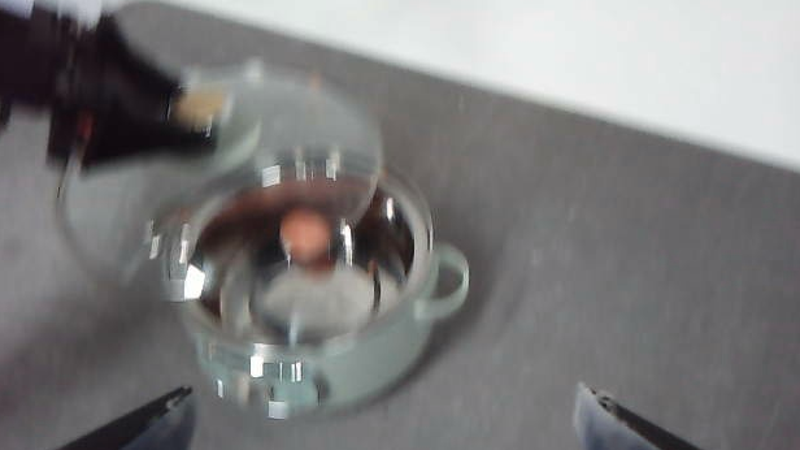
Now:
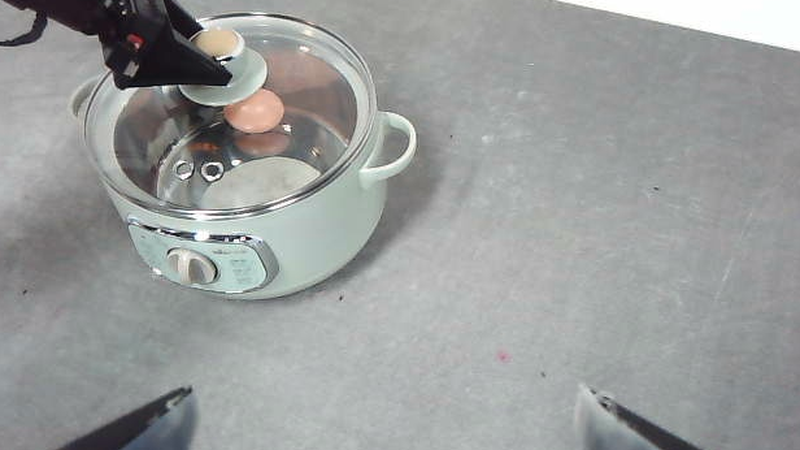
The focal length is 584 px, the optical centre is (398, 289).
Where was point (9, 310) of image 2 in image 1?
[80, 401]
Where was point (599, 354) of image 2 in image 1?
out of view
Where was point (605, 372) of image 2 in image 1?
out of view
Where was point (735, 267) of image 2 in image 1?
[783, 411]
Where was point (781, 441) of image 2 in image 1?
out of view
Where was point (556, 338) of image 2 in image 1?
out of view
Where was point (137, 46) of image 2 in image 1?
moved
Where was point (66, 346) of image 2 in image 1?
hidden
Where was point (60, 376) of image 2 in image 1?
out of view
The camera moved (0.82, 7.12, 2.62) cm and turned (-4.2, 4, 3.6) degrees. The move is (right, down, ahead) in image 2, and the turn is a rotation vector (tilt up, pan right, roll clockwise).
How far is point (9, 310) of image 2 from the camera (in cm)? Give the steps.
Match in image 1: (80, 401)
Lens distortion: small
Corrected for the turn = (80, 401) rotated by (4.2, -4, -3.6) degrees = (36, 382)
Disparity in y = 382 - 310 = 72 px
Pixels from centre = 382 - 289 = 93 px
Depth = (focal length * move down - pixels from centre * move ahead) / disparity = (584 * 7.12 - 93 * 2.62) / 72 = (4158.08 - 243.66) / 72 = 3914.42 / 72 = 54.4 cm
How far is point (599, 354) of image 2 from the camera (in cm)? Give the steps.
Match in image 1: out of view, so can't triangulate
Depth by eye ≈ 51.3 cm
